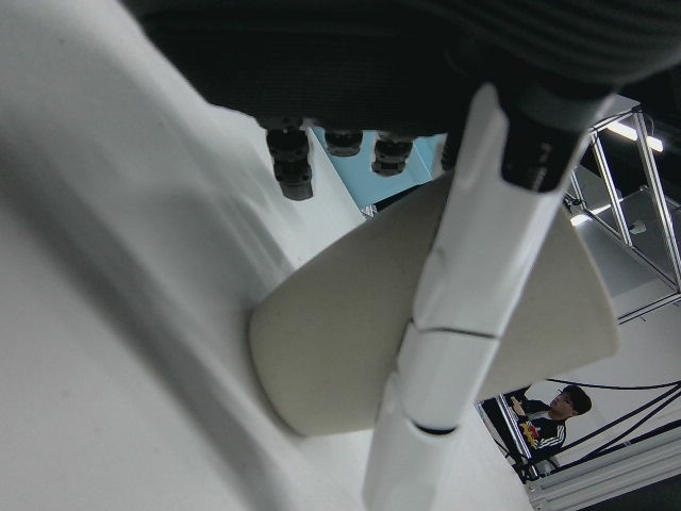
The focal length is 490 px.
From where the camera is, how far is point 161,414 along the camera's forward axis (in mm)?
116

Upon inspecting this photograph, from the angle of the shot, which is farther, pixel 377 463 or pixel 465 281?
pixel 377 463

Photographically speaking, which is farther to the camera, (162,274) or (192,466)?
(162,274)

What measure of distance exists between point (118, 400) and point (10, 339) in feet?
0.086

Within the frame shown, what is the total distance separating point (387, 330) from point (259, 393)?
5.3 centimetres

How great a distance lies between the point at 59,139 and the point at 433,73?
0.099 m

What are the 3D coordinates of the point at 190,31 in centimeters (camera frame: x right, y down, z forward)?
(-2.4, -3.5, 7.8)

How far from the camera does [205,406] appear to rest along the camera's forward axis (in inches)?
5.21

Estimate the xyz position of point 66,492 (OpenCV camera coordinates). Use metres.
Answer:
(-0.048, 0.041, 0.085)

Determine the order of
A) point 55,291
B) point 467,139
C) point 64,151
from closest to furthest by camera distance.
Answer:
point 467,139 → point 55,291 → point 64,151

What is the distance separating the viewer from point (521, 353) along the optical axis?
130mm

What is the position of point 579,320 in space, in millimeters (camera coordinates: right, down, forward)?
(60, 17, 125)

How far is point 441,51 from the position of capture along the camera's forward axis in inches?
3.17

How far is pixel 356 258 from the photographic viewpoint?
145mm

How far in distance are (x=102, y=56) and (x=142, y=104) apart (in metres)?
0.020

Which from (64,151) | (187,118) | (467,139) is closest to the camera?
(467,139)

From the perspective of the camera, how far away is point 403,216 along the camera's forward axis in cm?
14.2

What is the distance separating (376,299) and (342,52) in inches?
2.93

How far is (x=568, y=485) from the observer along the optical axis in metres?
0.756

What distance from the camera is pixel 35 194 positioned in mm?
111

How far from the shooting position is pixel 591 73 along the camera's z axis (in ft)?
0.205

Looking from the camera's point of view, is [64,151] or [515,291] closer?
[515,291]

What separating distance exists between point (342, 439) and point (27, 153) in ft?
0.510
